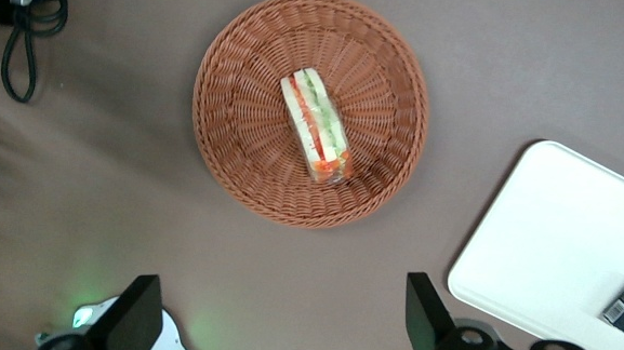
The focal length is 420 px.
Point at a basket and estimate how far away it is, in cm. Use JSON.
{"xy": [234, 108], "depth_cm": 56.8}
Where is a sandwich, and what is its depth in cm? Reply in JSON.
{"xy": [318, 121], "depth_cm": 48.2}
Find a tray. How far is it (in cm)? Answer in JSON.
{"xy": [548, 269], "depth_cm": 60.8}
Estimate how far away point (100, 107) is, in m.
0.590
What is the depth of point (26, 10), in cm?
55.2
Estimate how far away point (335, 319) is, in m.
0.643
